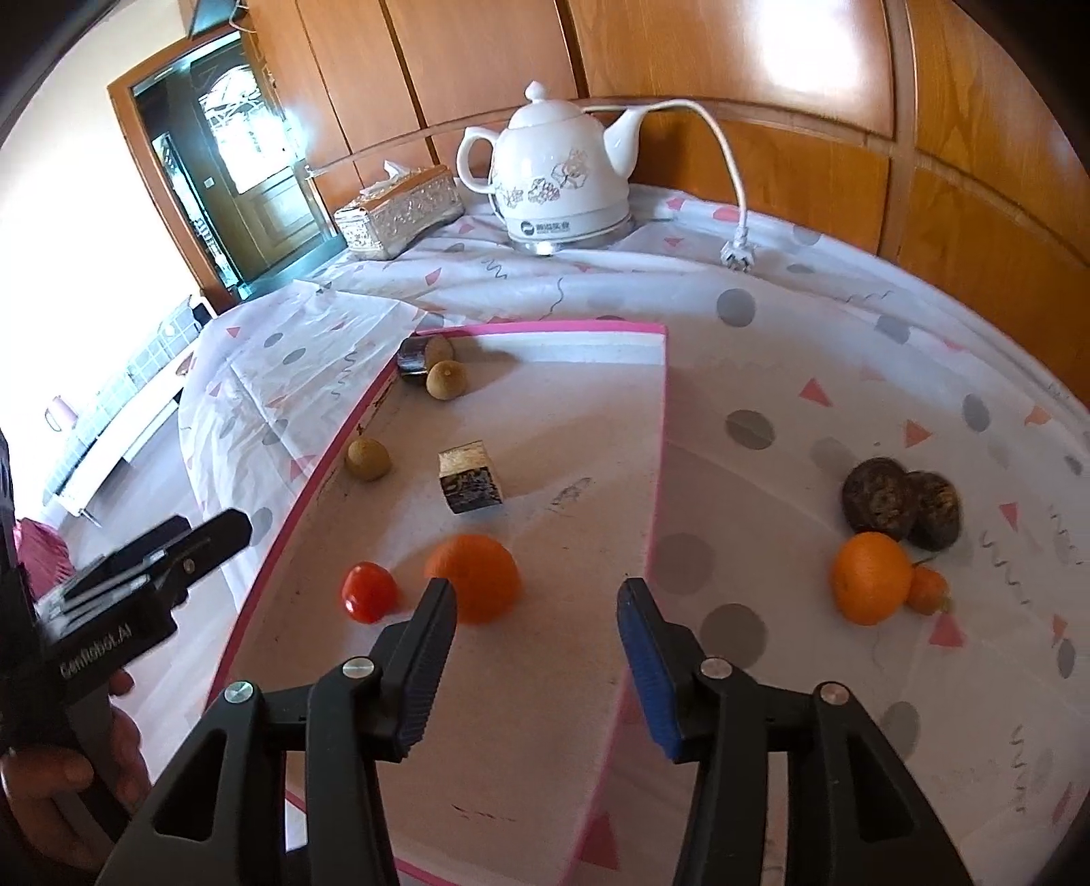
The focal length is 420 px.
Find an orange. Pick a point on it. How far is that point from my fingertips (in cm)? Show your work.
Where the fingertips would meet: at (538, 591), depth ≈ 12.9 cm
Orange: at (482, 573), depth ≈ 16.1 cm
Forward = object depth - fingertip depth = 16.1 - 12.9 = 3.2 cm
Right of the fingertips ≈ -2.2 cm
Down from the fingertips ≈ 0.2 cm
Distance = √(forward² + right² + down²) = √(3.2² + (-2.2)² + 0.2²) = 3.9 cm
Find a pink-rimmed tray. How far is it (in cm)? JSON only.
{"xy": [490, 801], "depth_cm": 12.9}
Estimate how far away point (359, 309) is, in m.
0.426
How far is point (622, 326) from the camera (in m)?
0.248
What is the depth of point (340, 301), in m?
0.462
